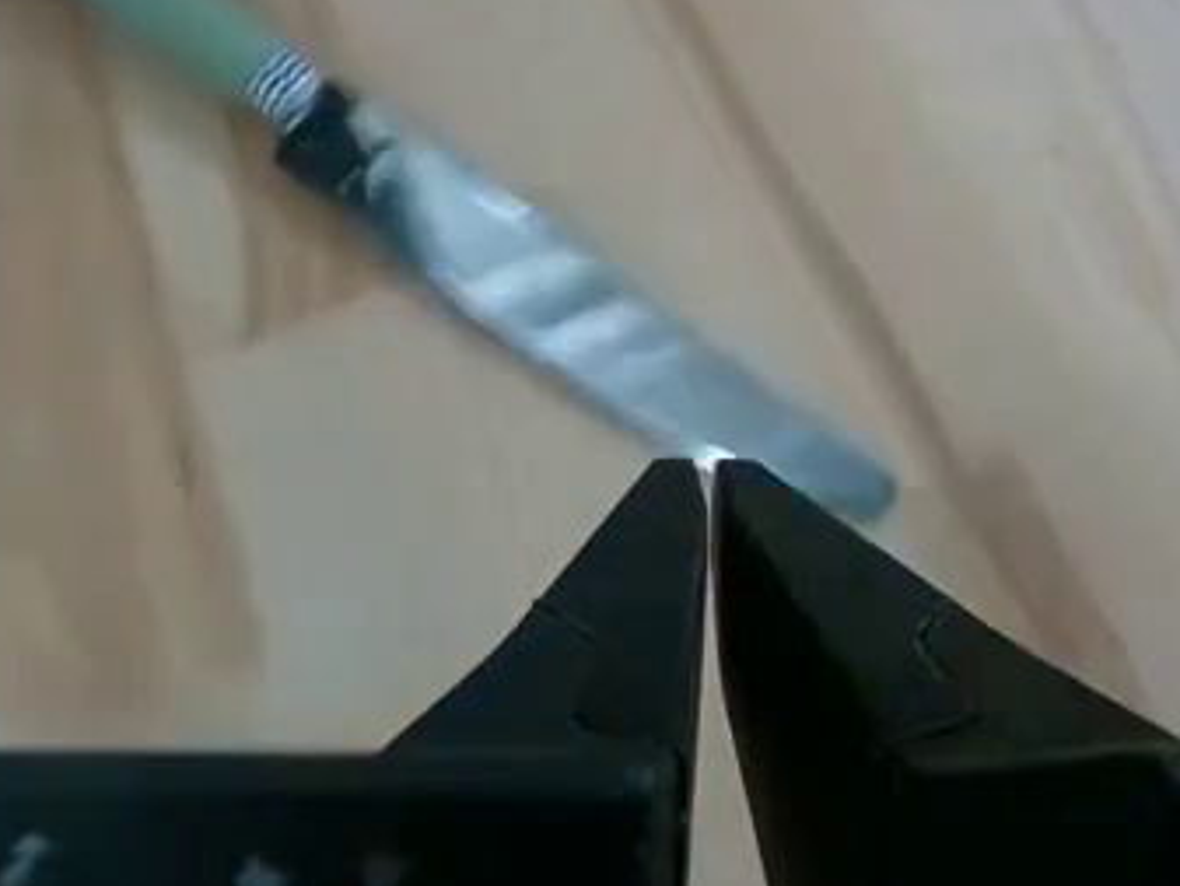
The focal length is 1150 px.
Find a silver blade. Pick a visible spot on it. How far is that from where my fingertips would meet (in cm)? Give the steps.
Where the fingertips would meet: pixel (725, 523), depth ≈ 10.9 cm
Silver blade: pixel (495, 257), depth ≈ 18.4 cm
Forward = object depth − fingertip depth = 18.4 − 10.9 = 7.5 cm
Right of the fingertips ≈ -2.9 cm
Down from the fingertips ≈ -3.0 cm
Total distance = √(forward² + right² + down²) = √(7.5² + (-2.9)² + (-3.0)²) = 8.6 cm
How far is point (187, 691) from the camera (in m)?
0.167
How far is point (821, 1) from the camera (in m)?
0.194
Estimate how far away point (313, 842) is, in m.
0.035
